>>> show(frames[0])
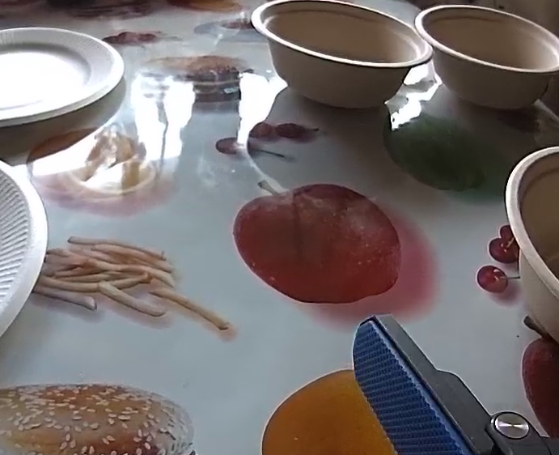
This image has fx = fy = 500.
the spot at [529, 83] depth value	31.3 centimetres
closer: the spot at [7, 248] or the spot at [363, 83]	the spot at [7, 248]
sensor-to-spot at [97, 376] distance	17.4 centimetres
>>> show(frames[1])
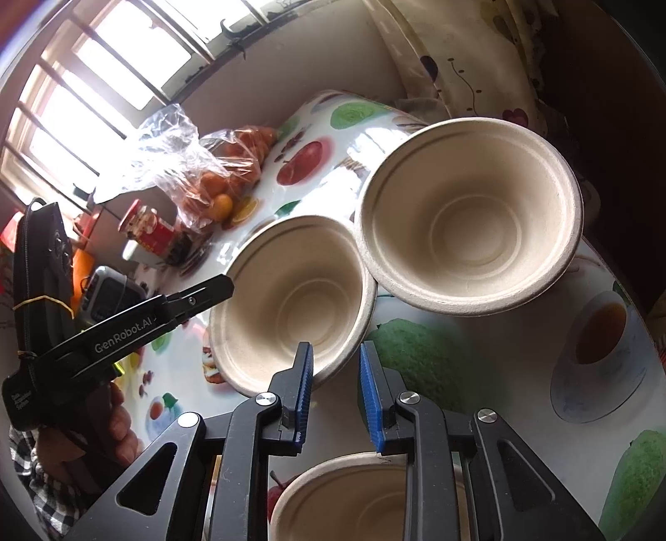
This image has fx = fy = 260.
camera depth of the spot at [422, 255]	16.0 centimetres
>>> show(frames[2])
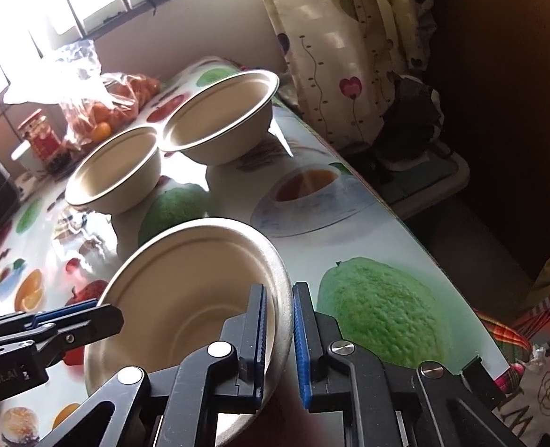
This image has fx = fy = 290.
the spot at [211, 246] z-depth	16.3 centimetres
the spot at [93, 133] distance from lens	45.6 centimetres
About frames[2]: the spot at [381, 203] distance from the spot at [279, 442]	17.0 centimetres
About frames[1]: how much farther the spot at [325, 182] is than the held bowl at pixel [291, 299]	6.1 centimetres
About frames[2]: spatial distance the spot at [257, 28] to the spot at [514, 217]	90.9 centimetres
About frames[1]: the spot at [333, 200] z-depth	25.2 centimetres
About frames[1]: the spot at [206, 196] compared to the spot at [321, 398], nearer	the spot at [321, 398]
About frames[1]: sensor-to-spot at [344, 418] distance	15.3 centimetres
